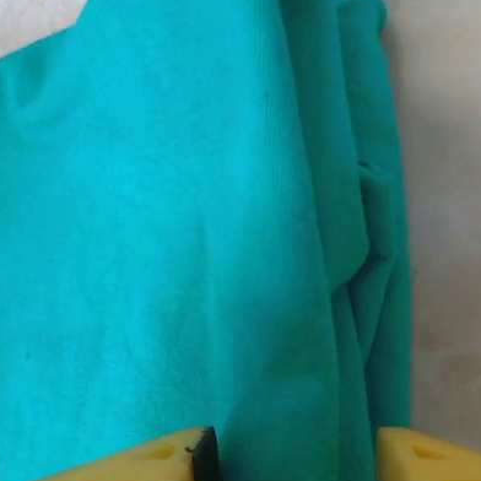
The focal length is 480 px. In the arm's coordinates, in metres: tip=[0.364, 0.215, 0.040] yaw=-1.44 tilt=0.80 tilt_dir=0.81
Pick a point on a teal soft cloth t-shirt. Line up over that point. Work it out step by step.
Teal soft cloth t-shirt: at (165, 223)
Where the gripper would land: (295, 451)
Offset right in the picture ≈ -0.031 m
Offset up in the picture ≈ 0.047 m
Picture right, in the arm's axes = (cos(yaw), sin(yaw)) = (cos(-1.44), sin(-1.44)) = (0.130, -0.991)
Picture up, in the arm's axes = (-sin(yaw), cos(yaw)) = (0.991, 0.130)
Move = offset right × picture right + offset up × picture up = -0.031 × (0.130, -0.991) + 0.047 × (0.991, 0.130) = (0.043, 0.037) m
Target = tip + move = (0.364, 0.215) + (0.043, 0.037) = (0.407, 0.252) m
Length of the move = √(0.043² + 0.037²) = 0.057 m
Already lined up (within 0.02 m)? 0.057 ≥ 0.02, so no
